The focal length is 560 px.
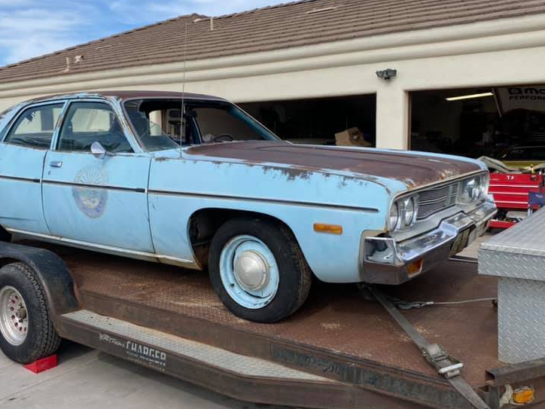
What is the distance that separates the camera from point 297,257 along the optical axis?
3153mm

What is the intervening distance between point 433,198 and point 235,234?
1.23 m

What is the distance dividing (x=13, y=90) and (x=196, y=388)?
1304cm

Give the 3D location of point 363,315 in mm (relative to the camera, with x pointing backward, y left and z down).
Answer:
(-3375, -537, 654)

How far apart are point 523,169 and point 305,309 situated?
22.2 ft

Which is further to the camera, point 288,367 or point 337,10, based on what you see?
point 337,10

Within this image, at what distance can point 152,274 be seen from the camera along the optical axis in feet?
14.3

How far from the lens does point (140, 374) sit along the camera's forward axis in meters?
4.04

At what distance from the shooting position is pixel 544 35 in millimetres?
7434

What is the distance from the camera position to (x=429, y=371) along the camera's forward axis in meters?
2.59

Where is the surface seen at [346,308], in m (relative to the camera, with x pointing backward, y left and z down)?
(-3.50, -0.45, 0.64)

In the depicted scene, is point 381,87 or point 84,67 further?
point 84,67

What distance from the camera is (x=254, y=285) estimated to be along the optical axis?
130 inches

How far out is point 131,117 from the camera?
4.03 metres

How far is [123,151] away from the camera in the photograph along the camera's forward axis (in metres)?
3.92

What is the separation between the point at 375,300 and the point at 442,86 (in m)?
5.51

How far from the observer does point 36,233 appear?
4.61m

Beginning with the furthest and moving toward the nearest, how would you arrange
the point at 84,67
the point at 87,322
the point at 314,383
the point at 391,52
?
the point at 84,67, the point at 391,52, the point at 87,322, the point at 314,383

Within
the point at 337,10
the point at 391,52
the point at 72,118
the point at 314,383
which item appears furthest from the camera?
the point at 337,10

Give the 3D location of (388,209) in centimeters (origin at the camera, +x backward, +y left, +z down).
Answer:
(-282, -58, 2)

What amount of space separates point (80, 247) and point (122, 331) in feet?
3.54

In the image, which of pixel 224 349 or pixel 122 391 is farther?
pixel 122 391

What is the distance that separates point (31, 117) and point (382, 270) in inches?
135
